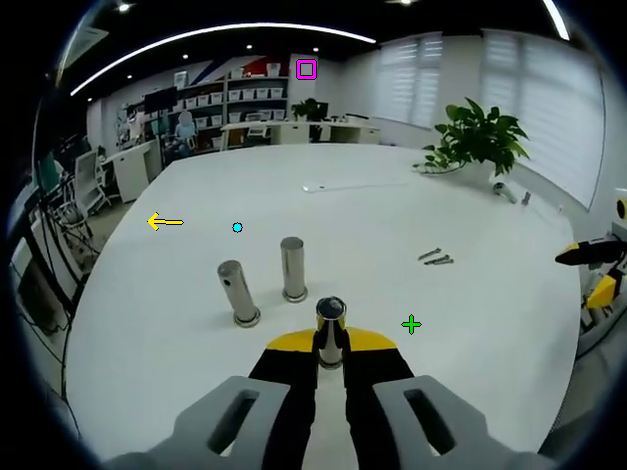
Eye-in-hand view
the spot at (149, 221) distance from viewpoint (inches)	11.6
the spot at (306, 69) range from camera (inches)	151.3
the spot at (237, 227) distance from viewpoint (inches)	11.8
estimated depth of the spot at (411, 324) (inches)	7.2
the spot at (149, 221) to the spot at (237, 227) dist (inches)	8.3
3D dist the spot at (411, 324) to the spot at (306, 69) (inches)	223.4
